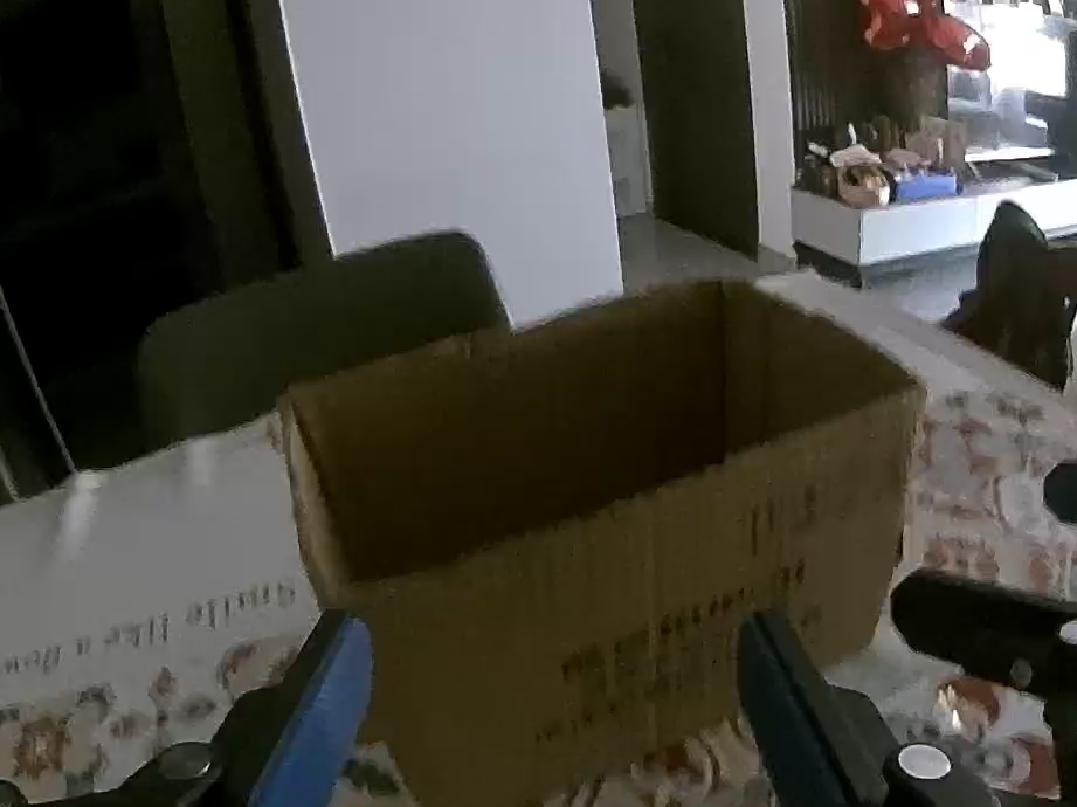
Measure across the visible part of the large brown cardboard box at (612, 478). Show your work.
Physical size: about 19.9 cm
Edges: (557, 320), (699, 727)
Apparent size = sqrt((699 - 557)^2 + (727 - 320)^2) = 431 px
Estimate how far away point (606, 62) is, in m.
3.50
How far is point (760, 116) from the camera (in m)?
2.54
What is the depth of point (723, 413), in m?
0.40
